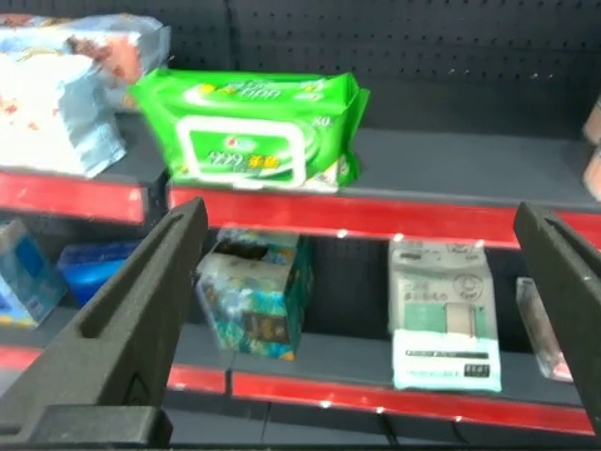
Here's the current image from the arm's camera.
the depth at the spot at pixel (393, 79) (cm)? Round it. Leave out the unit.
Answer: 61
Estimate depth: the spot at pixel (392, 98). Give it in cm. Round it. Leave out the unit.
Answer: 57
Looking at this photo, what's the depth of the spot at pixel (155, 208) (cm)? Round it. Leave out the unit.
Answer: 45
